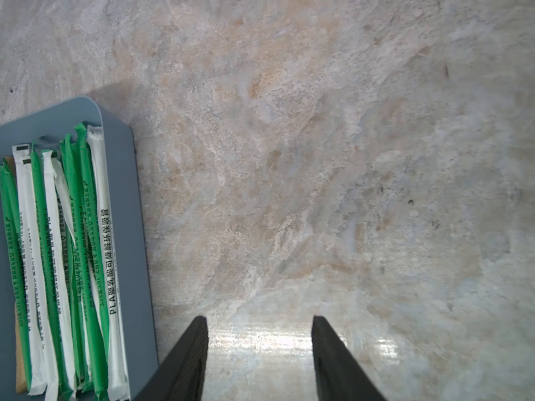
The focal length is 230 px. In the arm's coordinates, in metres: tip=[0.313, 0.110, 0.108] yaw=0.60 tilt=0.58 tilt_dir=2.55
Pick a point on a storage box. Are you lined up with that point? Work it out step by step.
Storage box: at (42, 128)
Going straight down, the gripper lands at: (292, 274)
Gap right in the image ≈ -0.252 m
Gap up in the image ≈ 0.126 m
Image right, in the arm's axes = (cos(yaw), sin(yaw)) = (cos(0.60), sin(0.60)) = (0.825, 0.565)
Image up, in the arm's axes = (-sin(yaw), cos(yaw)) = (-0.565, 0.825)
Move = gap right × image right + gap up × image up = -0.252 × (0.825, 0.565) + 0.126 × (-0.565, 0.825) = (-0.279, -0.038) m
New position = tip + move = (0.313, 0.110) + (-0.279, -0.038) = (0.034, 0.072) m
Distance to move = √((-0.279)² + (-0.038)²) = 0.282 m
Lined up (within 0.02 m)? 0.282 ≥ 0.02, so no
